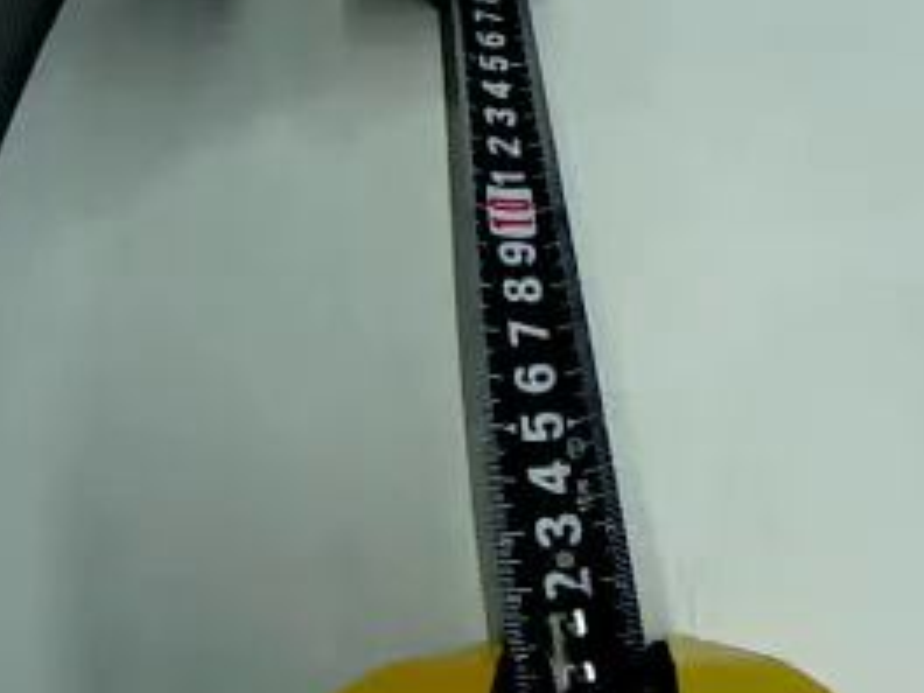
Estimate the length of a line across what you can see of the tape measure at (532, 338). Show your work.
Actual size ≈ 2.3 cm
Edge pixels: (470, 349), (587, 329)
Size in the image = √((587 − 470)² + (349 − 329)²) = 119 px
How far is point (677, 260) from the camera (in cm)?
16.5
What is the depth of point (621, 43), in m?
0.200
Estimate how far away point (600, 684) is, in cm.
11.0
